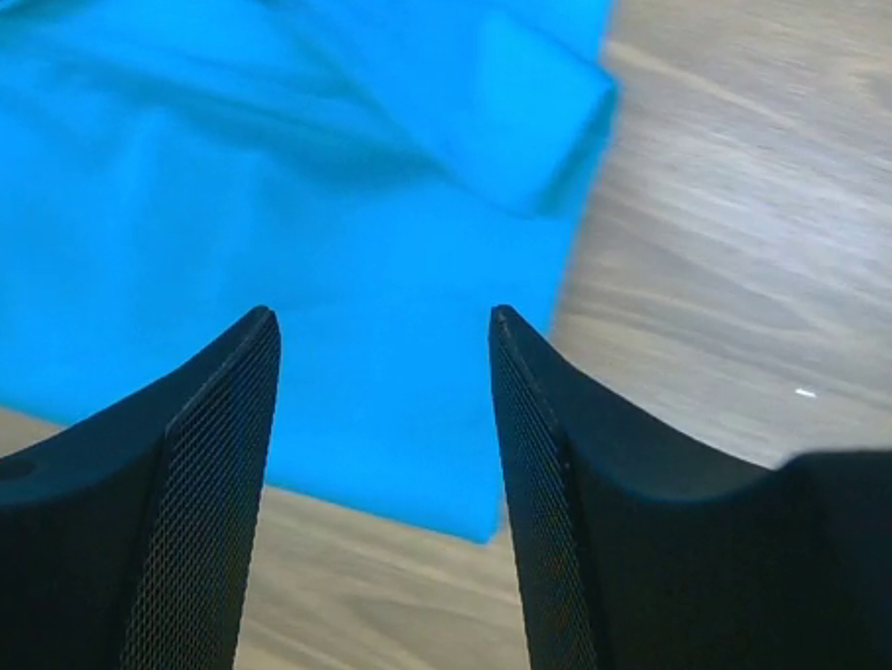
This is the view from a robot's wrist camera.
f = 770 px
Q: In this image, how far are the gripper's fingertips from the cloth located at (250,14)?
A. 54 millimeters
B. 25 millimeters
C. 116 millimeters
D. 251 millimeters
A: C
